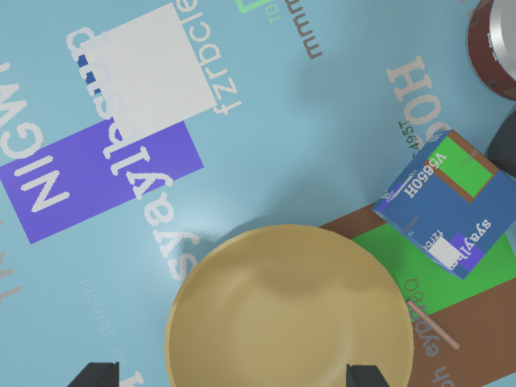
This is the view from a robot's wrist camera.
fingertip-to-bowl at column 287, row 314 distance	11.4 centimeters
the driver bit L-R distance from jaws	right 13.2 centimeters
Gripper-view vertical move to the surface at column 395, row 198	up
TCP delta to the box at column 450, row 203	right 13.1 centimeters, up 7.0 centimeters, forward 8.6 centimeters
